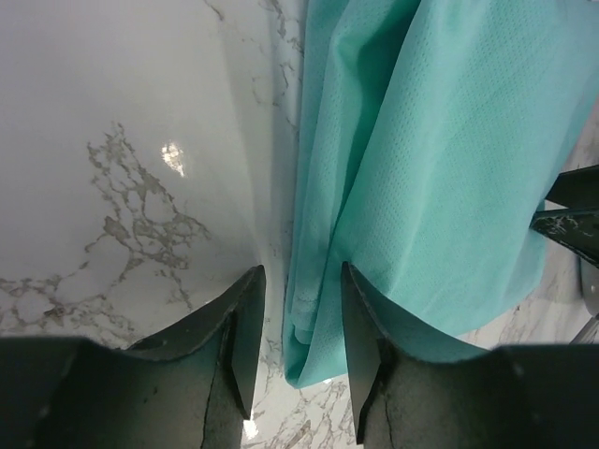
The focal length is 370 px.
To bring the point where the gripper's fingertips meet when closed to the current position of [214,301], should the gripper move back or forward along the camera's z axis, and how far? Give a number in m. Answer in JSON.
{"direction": "back", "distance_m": 0.046}

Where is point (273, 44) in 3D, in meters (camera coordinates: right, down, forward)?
(-0.011, -0.062, 0.125)

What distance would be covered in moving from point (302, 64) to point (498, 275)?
198mm

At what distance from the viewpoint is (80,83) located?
0.095m

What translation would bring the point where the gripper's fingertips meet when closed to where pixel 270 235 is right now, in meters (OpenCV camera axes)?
(-0.012, -0.015, 0.001)

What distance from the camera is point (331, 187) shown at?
141 millimetres

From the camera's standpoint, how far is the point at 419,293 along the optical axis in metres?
0.203

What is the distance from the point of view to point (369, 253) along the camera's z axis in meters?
0.153

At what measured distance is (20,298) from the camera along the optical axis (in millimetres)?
103

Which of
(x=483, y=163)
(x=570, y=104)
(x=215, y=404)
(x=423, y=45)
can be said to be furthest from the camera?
(x=570, y=104)

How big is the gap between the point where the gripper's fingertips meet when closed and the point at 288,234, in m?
0.018

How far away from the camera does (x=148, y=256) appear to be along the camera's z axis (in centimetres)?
12.2

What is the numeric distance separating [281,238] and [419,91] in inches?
3.06

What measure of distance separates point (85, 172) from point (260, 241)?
6.7 centimetres

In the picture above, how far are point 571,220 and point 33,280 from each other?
288 millimetres

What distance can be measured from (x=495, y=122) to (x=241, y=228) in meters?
0.140

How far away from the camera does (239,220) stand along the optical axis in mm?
139

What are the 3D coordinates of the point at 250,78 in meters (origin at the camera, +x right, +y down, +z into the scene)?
(-0.018, -0.050, 0.124)

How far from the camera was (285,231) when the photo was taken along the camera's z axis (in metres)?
0.154

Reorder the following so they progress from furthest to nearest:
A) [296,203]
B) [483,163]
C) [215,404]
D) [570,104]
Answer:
[570,104], [483,163], [296,203], [215,404]

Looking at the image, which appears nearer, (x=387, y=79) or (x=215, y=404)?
(x=215, y=404)

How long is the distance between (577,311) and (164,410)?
2.263 ft

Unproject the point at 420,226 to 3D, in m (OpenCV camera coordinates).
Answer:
(0.058, 0.000, 0.184)

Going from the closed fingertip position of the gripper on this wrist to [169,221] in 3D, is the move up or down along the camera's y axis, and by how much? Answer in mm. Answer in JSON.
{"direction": "up", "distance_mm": 20}

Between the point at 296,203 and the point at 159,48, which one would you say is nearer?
the point at 159,48

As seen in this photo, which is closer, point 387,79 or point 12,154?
point 12,154

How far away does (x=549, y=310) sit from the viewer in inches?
18.12
